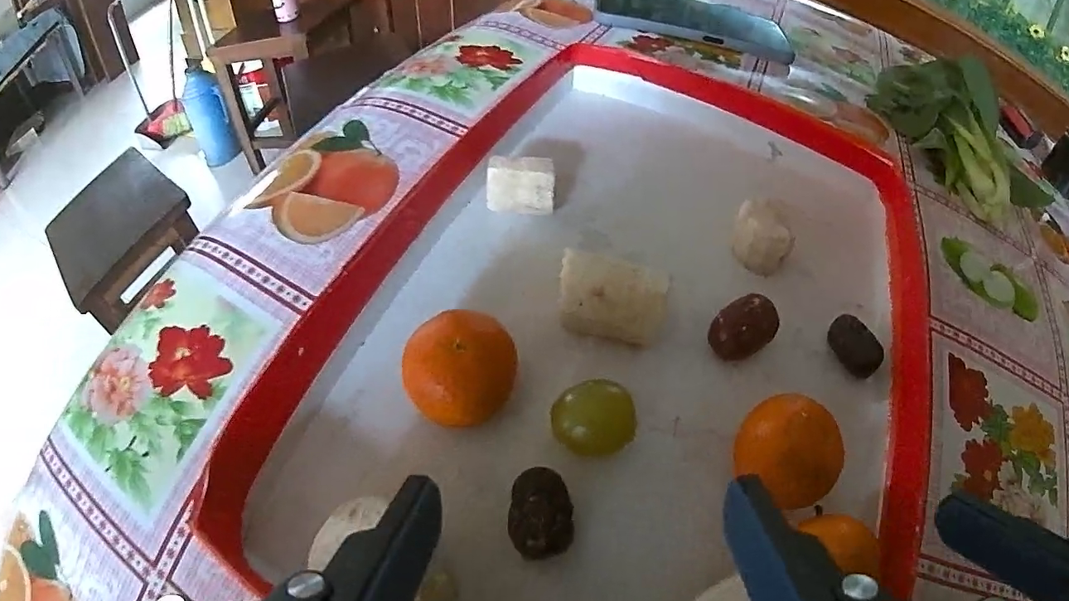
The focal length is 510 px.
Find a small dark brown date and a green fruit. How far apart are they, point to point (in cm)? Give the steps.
Small dark brown date: pixel (746, 327), depth ≈ 17.4 cm
Green fruit: pixel (594, 420), depth ≈ 14.7 cm
Difference across the image ≈ 6.2 cm
Depth difference = 17.4 - 14.7 = 2.7 cm
Straight-line distance = √(difference across the image² + depth difference²) = √(6.2² + 2.7²) = 6.8 cm
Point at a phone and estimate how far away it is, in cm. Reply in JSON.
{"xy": [713, 23], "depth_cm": 34.1}
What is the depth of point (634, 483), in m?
0.156
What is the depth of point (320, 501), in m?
0.141
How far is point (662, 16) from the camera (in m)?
0.334
